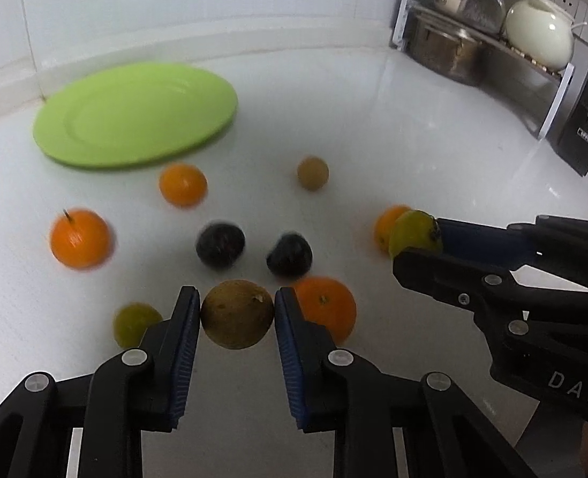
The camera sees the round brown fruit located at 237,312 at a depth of 0.110 m.
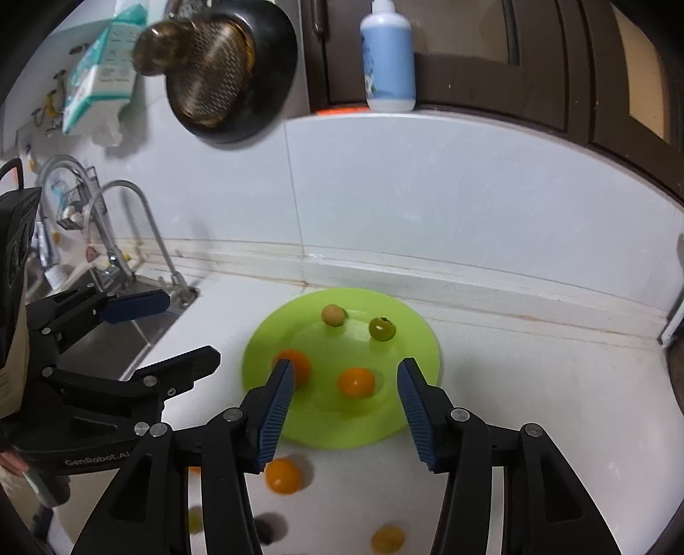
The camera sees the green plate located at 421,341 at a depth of 0.287 m.
